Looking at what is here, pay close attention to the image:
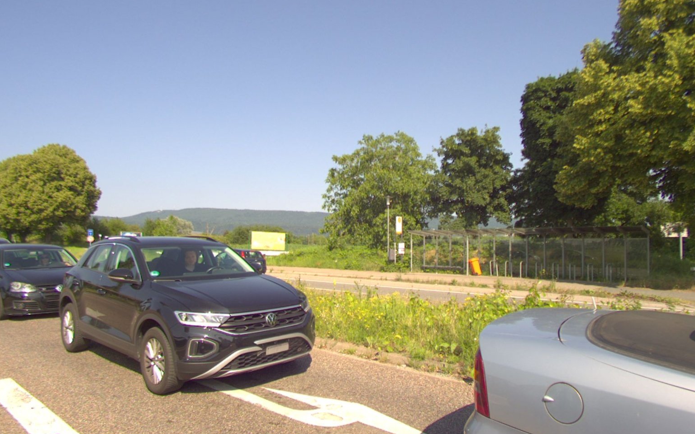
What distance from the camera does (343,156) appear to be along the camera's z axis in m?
36.9

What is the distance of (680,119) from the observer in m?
16.1

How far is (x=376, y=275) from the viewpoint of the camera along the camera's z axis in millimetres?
26134

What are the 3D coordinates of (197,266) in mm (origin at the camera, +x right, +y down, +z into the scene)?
(-2104, 679, 6349)

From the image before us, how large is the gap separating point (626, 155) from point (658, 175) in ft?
14.9

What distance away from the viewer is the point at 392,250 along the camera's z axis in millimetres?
32297

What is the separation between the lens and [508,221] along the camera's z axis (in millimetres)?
31222

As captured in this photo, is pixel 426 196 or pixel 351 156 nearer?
pixel 426 196

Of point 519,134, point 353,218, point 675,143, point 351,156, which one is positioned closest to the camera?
point 675,143

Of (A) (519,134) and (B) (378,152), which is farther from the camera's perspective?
(B) (378,152)

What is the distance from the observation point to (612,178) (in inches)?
750

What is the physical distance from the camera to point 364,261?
30.2 metres

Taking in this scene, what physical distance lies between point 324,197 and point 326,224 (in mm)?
2684

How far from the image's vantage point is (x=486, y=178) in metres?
31.3

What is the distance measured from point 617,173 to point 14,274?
22579 mm

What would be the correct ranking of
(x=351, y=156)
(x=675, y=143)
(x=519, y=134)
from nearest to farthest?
1. (x=675, y=143)
2. (x=519, y=134)
3. (x=351, y=156)

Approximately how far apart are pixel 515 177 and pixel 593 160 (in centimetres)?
1514

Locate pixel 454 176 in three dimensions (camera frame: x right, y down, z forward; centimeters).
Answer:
(773, -280, 3255)

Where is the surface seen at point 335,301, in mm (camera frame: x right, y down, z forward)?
(-223, 1542, 8407)

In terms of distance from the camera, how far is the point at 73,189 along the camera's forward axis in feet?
230

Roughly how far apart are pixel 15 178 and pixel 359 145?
193 ft

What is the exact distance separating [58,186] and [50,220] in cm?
513

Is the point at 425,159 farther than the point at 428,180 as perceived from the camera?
Yes
